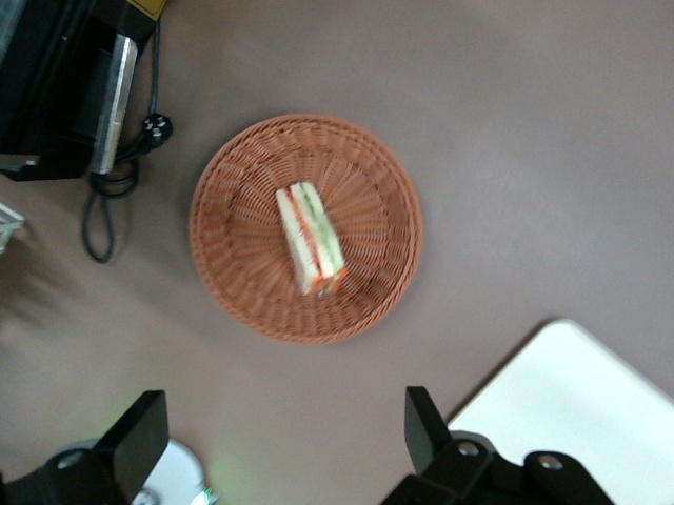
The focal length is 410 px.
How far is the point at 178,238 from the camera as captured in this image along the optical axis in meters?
0.581

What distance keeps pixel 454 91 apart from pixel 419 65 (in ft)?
0.181

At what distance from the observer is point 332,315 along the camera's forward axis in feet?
1.859

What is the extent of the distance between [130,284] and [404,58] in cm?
49.7

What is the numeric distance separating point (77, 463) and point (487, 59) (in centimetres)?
57.4

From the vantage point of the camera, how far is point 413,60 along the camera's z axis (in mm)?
520

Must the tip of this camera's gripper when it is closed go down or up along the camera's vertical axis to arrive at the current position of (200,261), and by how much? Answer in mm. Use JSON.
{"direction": "up", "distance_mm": 48}

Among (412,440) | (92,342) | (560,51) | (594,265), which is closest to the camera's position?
(412,440)

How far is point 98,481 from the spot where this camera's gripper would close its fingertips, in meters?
0.082

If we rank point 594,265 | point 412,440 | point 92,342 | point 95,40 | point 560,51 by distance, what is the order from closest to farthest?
1. point 412,440
2. point 95,40
3. point 560,51
4. point 594,265
5. point 92,342

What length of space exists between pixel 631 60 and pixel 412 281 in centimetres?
39.2

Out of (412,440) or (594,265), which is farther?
(594,265)

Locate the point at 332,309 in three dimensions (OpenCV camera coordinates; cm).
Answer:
(-1.1, 7.2, 57.0)

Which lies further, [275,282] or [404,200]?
[275,282]

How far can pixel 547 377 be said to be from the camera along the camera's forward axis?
0.602 meters

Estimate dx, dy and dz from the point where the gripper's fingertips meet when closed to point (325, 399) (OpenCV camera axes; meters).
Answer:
(-0.009, 0.164, 0.462)

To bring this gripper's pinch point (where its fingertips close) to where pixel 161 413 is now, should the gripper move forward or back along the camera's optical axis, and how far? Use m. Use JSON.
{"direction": "back", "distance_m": 0.021}

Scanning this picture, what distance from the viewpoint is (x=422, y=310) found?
1.936ft

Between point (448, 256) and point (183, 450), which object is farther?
point (183, 450)

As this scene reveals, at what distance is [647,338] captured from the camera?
58.6cm

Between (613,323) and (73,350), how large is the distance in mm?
806

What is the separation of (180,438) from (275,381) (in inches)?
7.36

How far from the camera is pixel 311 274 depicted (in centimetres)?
48.7

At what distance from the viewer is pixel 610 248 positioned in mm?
561

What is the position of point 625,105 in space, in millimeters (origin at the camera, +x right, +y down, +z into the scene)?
(367, -196, 522)

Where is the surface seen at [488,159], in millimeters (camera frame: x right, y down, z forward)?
(197, -132, 543)

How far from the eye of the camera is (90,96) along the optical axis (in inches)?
18.10
